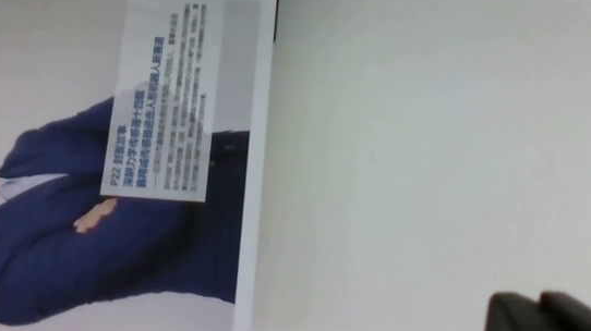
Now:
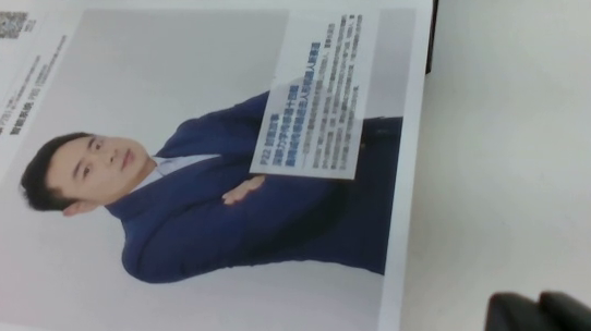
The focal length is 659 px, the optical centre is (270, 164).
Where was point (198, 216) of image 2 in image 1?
[51, 246]
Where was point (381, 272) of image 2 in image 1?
[232, 301]
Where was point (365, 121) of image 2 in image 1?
[214, 135]
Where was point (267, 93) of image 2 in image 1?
[112, 99]
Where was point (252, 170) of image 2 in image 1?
[103, 192]
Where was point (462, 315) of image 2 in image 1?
[303, 294]
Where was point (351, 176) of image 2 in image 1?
[202, 199]
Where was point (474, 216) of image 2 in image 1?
[315, 196]
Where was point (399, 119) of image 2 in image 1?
[246, 133]
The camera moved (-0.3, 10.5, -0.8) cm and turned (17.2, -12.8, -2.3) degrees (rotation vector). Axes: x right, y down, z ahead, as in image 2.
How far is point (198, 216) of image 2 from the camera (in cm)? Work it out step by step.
Match in image 1: (51, 246)
Lens distortion: small
Without the rotation = (51, 246) rotated by (-17.2, 12.8, 2.3) degrees = (188, 446)
Disparity in y = 446 - 216 = 230 px
Pixels from centre = 446 - 164 = 282 px
Depth = (focal length * move down - pixels from centre * move ahead) / disparity = (659 * 10.5 - 282 * (-0.8)) / 230 = (6919.5 - (-225.6)) / 230 = 7145.1 / 230 = 31.1 cm
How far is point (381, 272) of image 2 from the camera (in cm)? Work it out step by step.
Match in image 1: (232, 301)
Lens distortion: small
Without the rotation = (232, 301) rotated by (-17.2, 12.8, 2.3) degrees = (375, 534)
Disparity in y = 534 - 272 = 262 px
Pixels from centre = 534 - 164 = 370 px
Depth = (focal length * move down - pixels from centre * move ahead) / disparity = (659 * 10.5 - 370 * (-0.8)) / 262 = (6919.5 - (-296)) / 262 = 7215.5 / 262 = 27.5 cm
